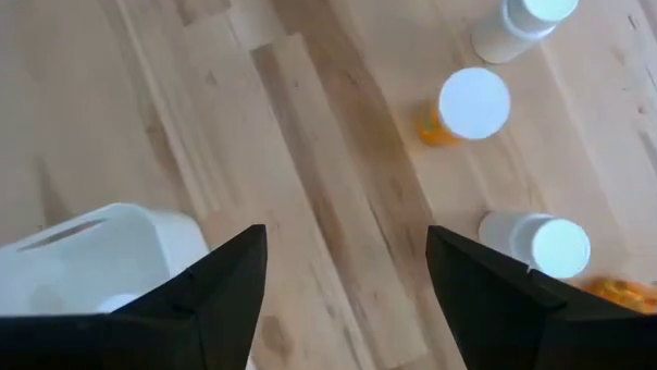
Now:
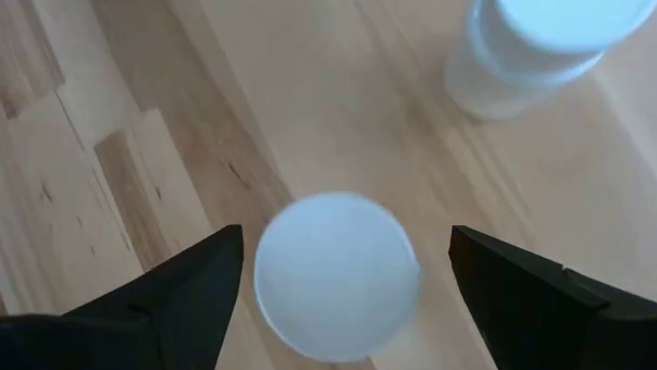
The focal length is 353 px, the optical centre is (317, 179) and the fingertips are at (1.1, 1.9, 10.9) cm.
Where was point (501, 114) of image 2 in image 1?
[503, 59]
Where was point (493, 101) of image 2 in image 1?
[502, 49]
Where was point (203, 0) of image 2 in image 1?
out of view
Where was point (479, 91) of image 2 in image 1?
[496, 43]
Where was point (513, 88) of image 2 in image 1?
[517, 38]
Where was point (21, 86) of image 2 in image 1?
[194, 3]
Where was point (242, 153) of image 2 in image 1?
[352, 64]
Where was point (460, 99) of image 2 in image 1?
[480, 50]
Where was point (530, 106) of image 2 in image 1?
[519, 53]
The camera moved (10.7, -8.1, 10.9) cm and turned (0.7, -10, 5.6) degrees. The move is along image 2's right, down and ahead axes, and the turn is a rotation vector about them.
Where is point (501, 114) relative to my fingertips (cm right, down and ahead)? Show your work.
Same point in image 1: (503, 59)
Lens distortion: small
Without the rotation = (503, 59) rotated by (-0.7, 10, -5.6) degrees = (575, 28)
Parallax in y = 28 - 114 = -86 px
Pixels from centre = 28 - 179 = -151 px
Depth = (focal length × move down - pixels from centre × move ahead) / parallax = (353 × (-8.1) - (-151) × 10.9) / (-86) = (-2859.3 - (-1645.9)) / (-86) = -1213.4 / (-86) = 14.1 cm
Right of the camera = (x - centre x) × depth / focal length = (501 - 317) × 14.1 / 353 = 7.3 cm
Down from the camera = (y - centre y) × depth / focal length = (114 - 179) × 14.1 / 353 = -2.6 cm
Offset = (right, down, depth) - fingertips = (7.3, -2.6, 14.1) - (1.1, 1.9, 10.9) = (6.2, -4.5, 3.2) cm
Would closing now pinch that exact spot? no
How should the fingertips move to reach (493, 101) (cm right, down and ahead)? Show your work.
Same point in image 1: (502, 49)
Lens distortion: small
Without the rotation = (502, 49) rotated by (-0.7, 10, -5.6) degrees = (572, 17)
Parallax in y = 17 - 101 = -84 px
Pixels from centre = 17 - 179 = -162 px
Depth = (focal length × move down - pixels from centre × move ahead) / parallax = (353 × (-8.1) - (-162) × 10.9) / (-84) = (-2859.3 - (-1765.8)) / (-84) = -1093.5 / (-84) = 13.0 cm
Right of the camera = (x - centre x) × depth / focal length = (493 - 317) × 13.0 / 353 = 6.5 cm
Down from the camera = (y - centre y) × depth / focal length = (101 - 179) × 13.0 / 353 = -2.9 cm
Offset = (right, down, depth) - fingertips = (6.5, -2.9, 13.0) - (1.1, 1.9, 10.9) = (5.4, -4.8, 2.1) cm
Would closing now pinch that exact spot? no
